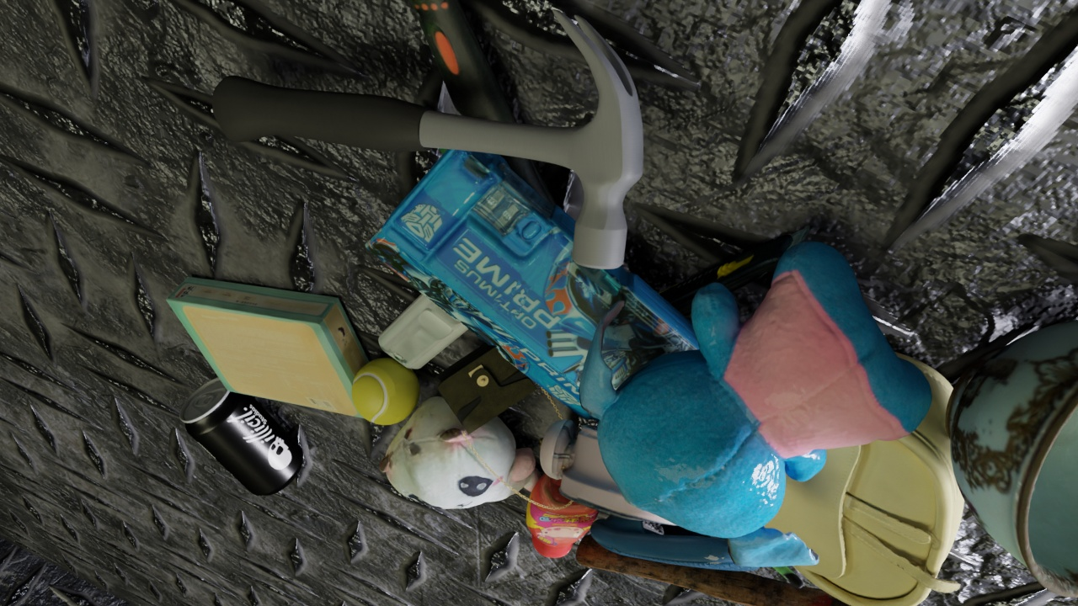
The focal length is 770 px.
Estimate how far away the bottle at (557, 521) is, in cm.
81.1
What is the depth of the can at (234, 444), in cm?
94.3
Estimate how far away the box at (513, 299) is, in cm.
55.1
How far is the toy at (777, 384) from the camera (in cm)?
47.1
